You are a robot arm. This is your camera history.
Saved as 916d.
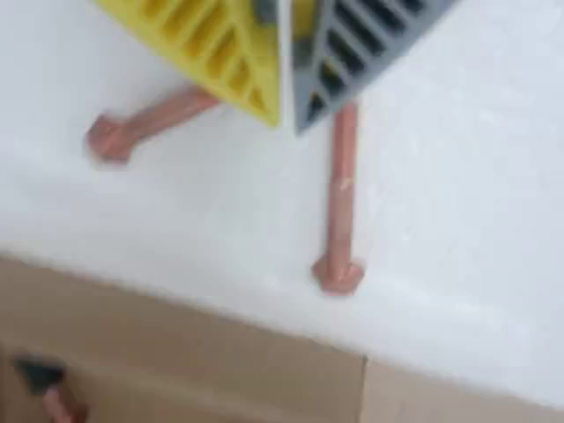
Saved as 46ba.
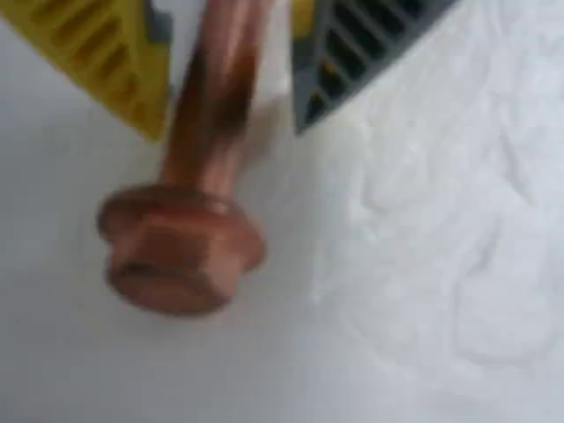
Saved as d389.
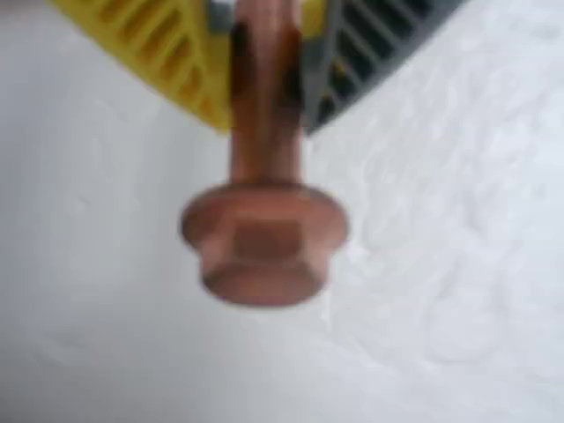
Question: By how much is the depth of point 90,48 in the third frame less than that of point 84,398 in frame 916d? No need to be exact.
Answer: 3 inches

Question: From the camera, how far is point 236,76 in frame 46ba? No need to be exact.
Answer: 4 inches

